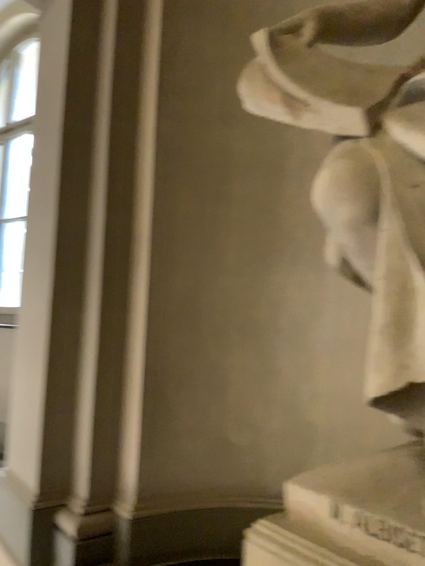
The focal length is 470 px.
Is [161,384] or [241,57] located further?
[241,57]

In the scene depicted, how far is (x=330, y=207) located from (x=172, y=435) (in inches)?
62.1

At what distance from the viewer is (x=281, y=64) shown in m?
1.44

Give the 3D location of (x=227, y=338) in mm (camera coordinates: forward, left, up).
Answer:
(2516, -78, -303)

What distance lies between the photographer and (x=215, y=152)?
258 cm

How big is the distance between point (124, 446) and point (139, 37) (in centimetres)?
213

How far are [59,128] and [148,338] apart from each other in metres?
1.25

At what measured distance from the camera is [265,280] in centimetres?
254

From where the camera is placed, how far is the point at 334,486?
151 cm

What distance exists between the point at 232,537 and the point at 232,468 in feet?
1.08

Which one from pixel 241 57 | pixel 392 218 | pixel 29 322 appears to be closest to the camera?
pixel 392 218

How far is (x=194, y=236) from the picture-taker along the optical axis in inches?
99.2

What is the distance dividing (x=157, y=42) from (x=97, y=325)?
4.95 ft

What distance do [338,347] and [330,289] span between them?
11.7 inches

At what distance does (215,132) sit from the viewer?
259 cm

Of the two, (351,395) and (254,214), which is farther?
(254,214)

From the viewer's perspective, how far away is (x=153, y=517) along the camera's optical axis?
7.52 feet

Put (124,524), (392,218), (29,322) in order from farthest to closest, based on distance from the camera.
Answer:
(29,322) > (124,524) > (392,218)

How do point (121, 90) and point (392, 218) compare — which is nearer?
point (392, 218)

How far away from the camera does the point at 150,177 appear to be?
2412 millimetres

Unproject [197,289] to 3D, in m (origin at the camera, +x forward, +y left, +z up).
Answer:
(2.50, 0.09, -0.04)

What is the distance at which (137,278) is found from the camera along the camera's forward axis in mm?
2422

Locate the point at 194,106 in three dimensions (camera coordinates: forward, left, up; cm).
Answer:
(256, 10, 95)
